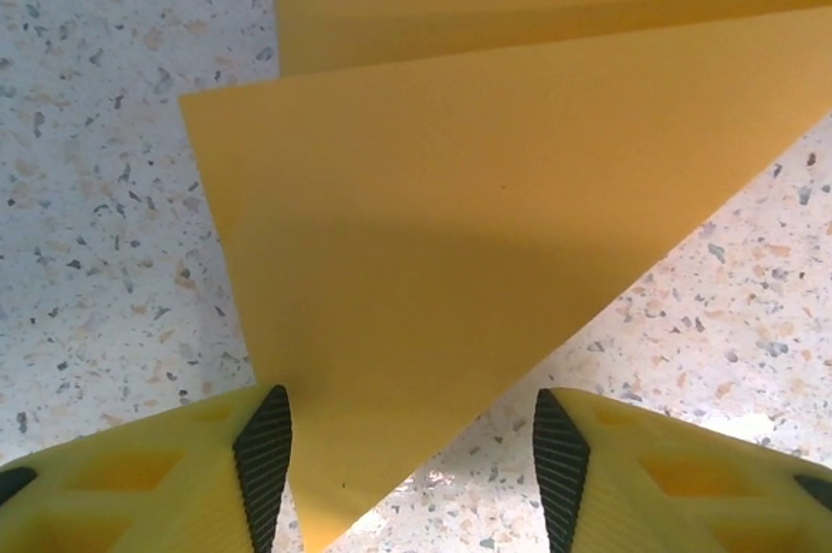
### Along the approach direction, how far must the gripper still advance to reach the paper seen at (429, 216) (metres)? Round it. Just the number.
0.03

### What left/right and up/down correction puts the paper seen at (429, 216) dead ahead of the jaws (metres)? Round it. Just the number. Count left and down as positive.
+0.00, -0.02

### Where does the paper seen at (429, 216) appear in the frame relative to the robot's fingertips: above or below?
above

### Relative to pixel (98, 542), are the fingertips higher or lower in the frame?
higher

